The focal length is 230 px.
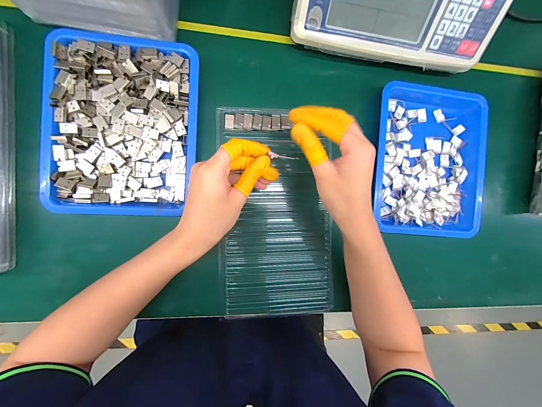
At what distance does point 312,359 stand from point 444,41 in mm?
446

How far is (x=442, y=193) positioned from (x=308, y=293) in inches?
9.99

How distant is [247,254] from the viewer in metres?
0.34

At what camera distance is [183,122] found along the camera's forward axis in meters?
0.30

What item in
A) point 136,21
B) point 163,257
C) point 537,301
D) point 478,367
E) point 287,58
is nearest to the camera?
point 163,257

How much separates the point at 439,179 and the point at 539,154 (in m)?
0.18

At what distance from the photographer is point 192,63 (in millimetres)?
294

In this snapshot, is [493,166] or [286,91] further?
[493,166]

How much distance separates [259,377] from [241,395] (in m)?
0.03

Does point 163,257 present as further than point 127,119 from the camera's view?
No

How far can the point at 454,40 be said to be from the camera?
316mm

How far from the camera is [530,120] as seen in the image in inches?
15.25

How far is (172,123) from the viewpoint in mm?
295

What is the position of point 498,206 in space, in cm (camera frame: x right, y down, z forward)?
(39.1, 0.6, 40.0)

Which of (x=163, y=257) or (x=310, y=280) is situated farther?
(x=310, y=280)

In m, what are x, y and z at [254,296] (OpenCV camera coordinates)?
(-0.024, 0.136, 0.339)

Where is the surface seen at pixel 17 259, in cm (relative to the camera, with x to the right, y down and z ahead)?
(-31.5, 7.0, 29.0)

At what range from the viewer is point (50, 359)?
0.23 meters

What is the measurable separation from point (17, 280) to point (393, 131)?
0.55m

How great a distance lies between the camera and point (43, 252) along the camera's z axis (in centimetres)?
29.7

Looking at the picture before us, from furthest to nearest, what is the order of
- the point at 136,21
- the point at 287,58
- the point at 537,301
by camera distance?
the point at 537,301, the point at 287,58, the point at 136,21

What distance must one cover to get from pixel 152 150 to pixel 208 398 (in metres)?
0.28

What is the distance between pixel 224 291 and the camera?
32.2cm
